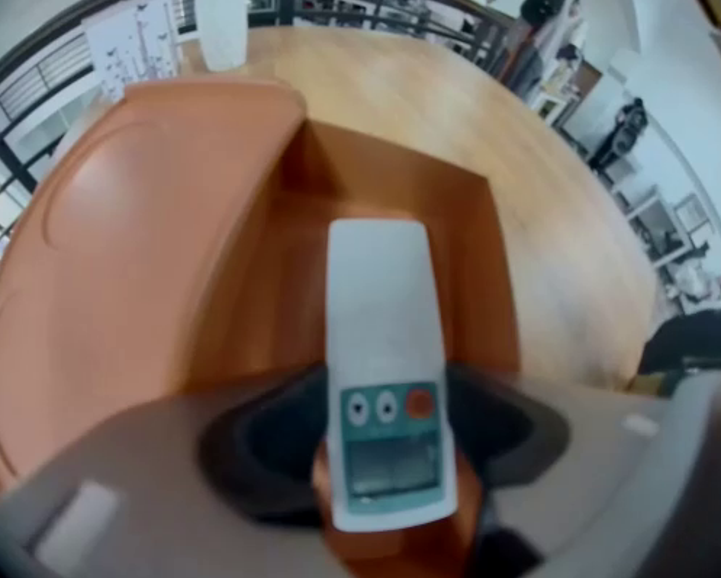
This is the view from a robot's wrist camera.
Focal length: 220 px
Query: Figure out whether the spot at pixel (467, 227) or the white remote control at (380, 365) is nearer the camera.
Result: the white remote control at (380, 365)
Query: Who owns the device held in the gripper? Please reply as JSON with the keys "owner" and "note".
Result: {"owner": null, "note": "The photo doesn't show who owns the device."}
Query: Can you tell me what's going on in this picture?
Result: A gripper is holding a white handheld device with a small screen and buttons over an open orange-brown container on a wooden table, with a cluttered room in the background.
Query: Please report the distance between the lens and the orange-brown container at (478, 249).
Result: 118 millimetres
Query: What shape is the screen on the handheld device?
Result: The screen is rectangular.
